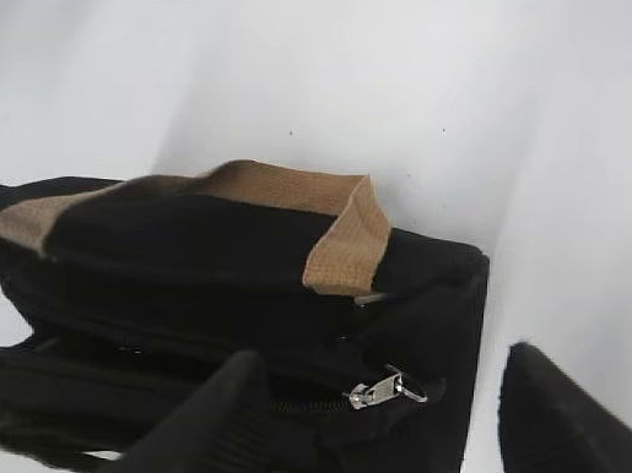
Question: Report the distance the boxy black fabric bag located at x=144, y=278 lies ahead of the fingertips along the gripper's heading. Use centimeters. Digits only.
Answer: 10.7

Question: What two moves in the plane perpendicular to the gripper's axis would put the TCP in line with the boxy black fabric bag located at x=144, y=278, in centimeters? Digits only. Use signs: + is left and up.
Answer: 8.8, -2.2

